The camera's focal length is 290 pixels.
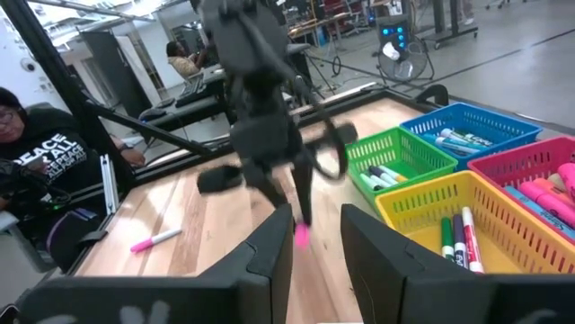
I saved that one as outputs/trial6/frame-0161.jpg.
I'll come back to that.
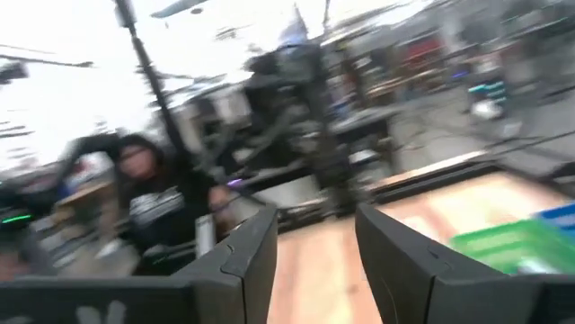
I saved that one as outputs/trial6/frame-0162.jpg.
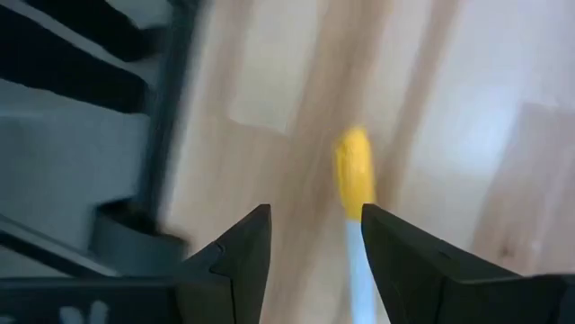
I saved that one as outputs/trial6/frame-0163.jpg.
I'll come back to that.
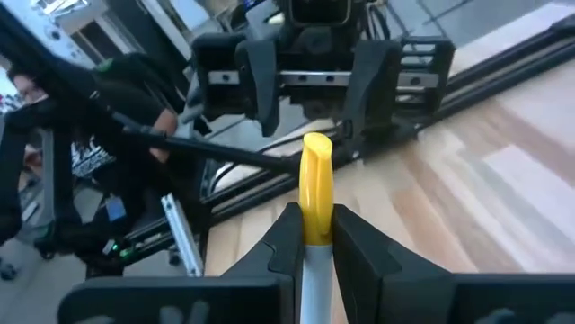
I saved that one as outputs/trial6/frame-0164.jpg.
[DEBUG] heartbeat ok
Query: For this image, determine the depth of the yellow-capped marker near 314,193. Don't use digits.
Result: ninety-five millimetres
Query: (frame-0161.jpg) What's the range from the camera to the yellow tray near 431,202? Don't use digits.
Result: three hundred thirty-two millimetres
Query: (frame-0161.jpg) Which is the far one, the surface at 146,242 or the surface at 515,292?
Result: the surface at 146,242
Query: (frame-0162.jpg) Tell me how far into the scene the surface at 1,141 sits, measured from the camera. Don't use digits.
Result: three thousand four hundred ninety-six millimetres
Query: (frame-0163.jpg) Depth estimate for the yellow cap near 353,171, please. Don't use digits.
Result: one hundred twenty-two millimetres
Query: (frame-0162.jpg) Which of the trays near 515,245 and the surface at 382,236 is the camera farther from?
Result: the trays near 515,245
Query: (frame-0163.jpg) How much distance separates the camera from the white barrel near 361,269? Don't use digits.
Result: one hundred twenty-nine millimetres
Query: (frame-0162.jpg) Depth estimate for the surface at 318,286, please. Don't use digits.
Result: five hundred three millimetres
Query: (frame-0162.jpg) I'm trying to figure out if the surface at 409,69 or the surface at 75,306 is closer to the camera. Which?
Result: the surface at 75,306
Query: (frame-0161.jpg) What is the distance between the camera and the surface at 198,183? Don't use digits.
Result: three hundred twenty-eight millimetres
